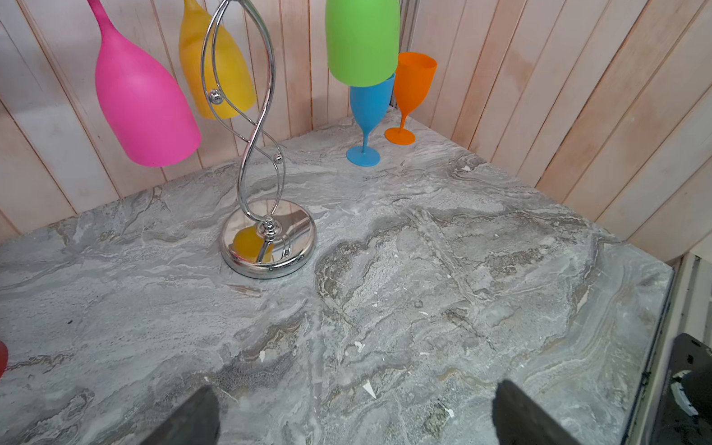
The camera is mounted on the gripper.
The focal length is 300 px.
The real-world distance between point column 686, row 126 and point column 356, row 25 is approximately 0.602 m.
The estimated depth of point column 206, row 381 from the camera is 0.335 m.
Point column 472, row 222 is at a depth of 0.563 m.
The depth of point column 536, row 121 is 0.673 m.
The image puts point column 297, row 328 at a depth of 0.388 m.
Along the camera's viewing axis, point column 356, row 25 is 0.294 m out.
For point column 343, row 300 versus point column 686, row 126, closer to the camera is point column 343, row 300.
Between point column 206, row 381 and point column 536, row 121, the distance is 0.758 m.
